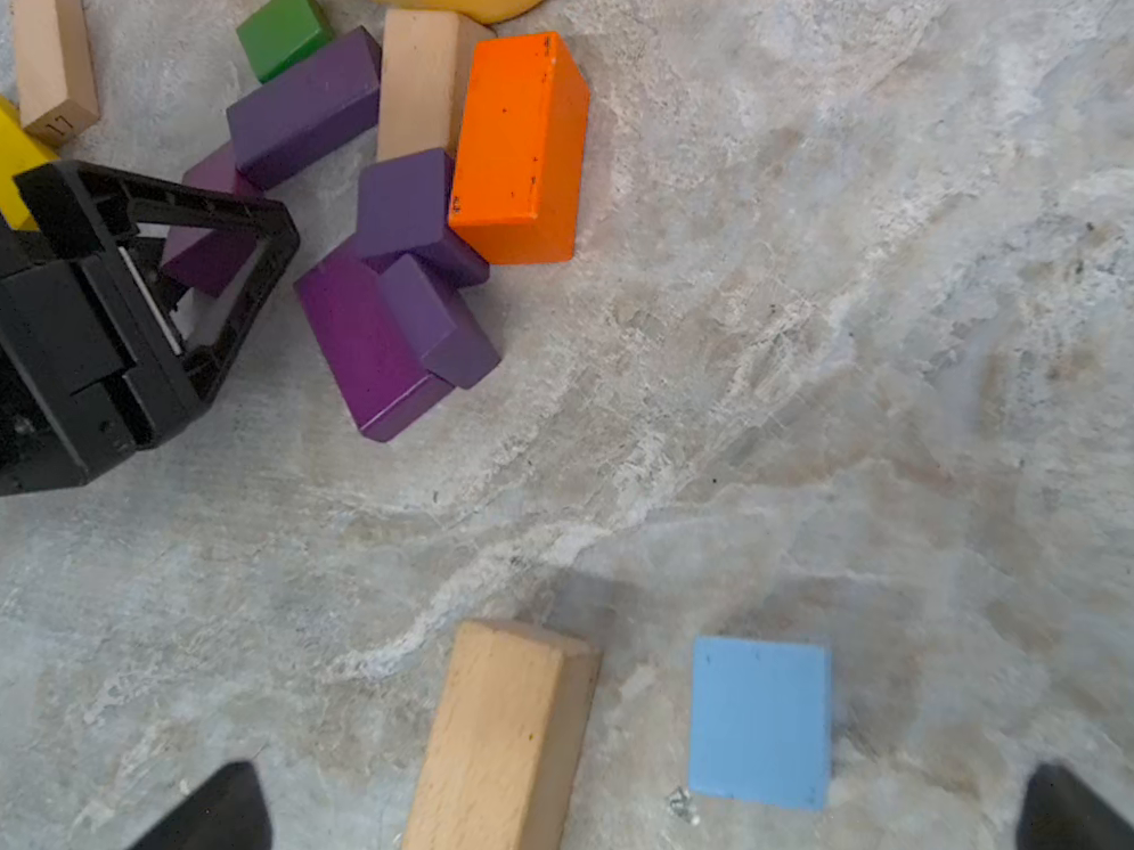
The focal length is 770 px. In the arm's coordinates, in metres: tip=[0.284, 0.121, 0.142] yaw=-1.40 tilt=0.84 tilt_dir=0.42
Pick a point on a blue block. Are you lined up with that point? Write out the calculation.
Blue block: at (758, 755)
Spot straight below the gripper: (774, 735)
Offset right in the picture ≈ -0.004 m
Offset up in the picture ≈ -0.004 m
Picture right, in the arm's axes = (cos(yaw), sin(yaw)) = (cos(-1.40), sin(-1.40)) = (0.170, -0.985)
Picture up, in the arm's axes = (-sin(yaw), cos(yaw)) = (0.985, 0.170)
Move = offset right × picture right + offset up × picture up = -0.004 × (0.170, -0.985) + (-0.004) × (0.985, 0.170) = (-0.005, 0.003) m
New position = tip + move = (0.284, 0.121) + (-0.005, 0.003) = (0.279, 0.124) m
Distance to move = √((-0.005)² + 0.003²) = 0.006 m
Lined up (within 0.02 m)? 0.006 < 0.02, so yes
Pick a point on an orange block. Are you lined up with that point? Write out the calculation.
Orange block: at (522, 138)
Spot straight below the gripper: (774, 735)
Offset right in the picture ≈ -0.071 m
Offset up in the picture ≈ 0.163 m
Picture right, in the arm's axes = (cos(yaw), sin(yaw)) = (cos(-1.40), sin(-1.40)) = (0.170, -0.985)
Picture up, in the arm's axes = (-sin(yaw), cos(yaw)) = (0.985, 0.170)
Move = offset right × picture right + offset up × picture up = -0.071 × (0.170, -0.985) + 0.163 × (0.985, 0.170) = (0.148, 0.098) m
New position = tip + move = (0.284, 0.121) + (0.148, 0.098) = (0.432, 0.219) m
Distance to move = √(0.148² + 0.098²) = 0.178 m
Lined up (within 0.02 m)? 0.178 ≥ 0.02, so no
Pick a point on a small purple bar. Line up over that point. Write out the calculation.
Small purple bar: at (447, 337)
Spot straight below the gripper: (774, 735)
Offset right in the picture ≈ -0.096 m
Offset up in the picture ≈ 0.104 m
Picture right, in the arm's axes = (cos(yaw), sin(yaw)) = (cos(-1.40), sin(-1.40)) = (0.170, -0.985)
Picture up, in the arm's axes = (-sin(yaw), cos(yaw)) = (0.985, 0.170)
Move = offset right × picture right + offset up × picture up = -0.096 × (0.170, -0.985) + 0.104 × (0.985, 0.170) = (0.086, 0.112) m
New position = tip + move = (0.284, 0.121) + (0.086, 0.112) = (0.370, 0.233) m
Distance to move = √(0.086² + 0.112²) = 0.141 m
Lined up to begin with (within 0.02 m)? 0.141 ≥ 0.02, so no
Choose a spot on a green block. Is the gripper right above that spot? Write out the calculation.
Green block: at (287, 30)
Spot straight below the gripper: (774, 735)
Offset right in the picture ≈ -0.185 m
Offset up in the picture ≈ 0.239 m
Picture right, in the arm's axes = (cos(yaw), sin(yaw)) = (cos(-1.40), sin(-1.40)) = (0.170, -0.985)
Picture up, in the arm's axes = (-sin(yaw), cos(yaw)) = (0.985, 0.170)
Move = offset right × picture right + offset up × picture up = -0.185 × (0.170, -0.985) + 0.239 × (0.985, 0.170) = (0.204, 0.223) m
New position = tip + move = (0.284, 0.121) + (0.204, 0.223) = (0.488, 0.344) m
Distance to move = √(0.204² + 0.223²) = 0.302 m
Lined up (within 0.02 m)? 0.302 ≥ 0.02, so no
